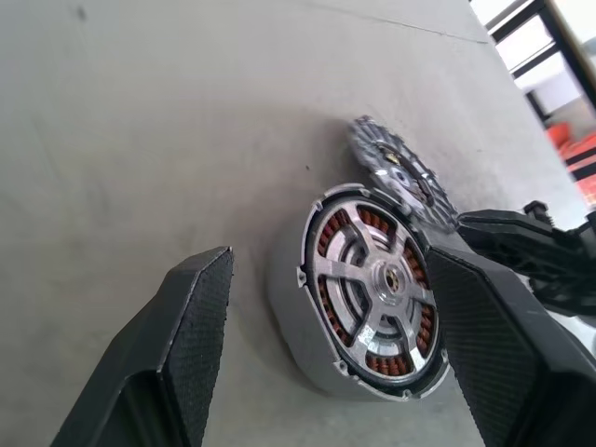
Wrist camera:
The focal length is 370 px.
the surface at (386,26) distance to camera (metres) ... 0.34
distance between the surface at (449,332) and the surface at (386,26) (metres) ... 0.33
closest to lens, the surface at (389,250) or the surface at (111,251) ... surface at (111,251)
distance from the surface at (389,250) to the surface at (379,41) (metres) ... 0.23
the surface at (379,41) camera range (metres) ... 0.32
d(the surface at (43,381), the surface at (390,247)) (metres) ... 0.14
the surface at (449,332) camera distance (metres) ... 0.09
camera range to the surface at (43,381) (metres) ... 0.10
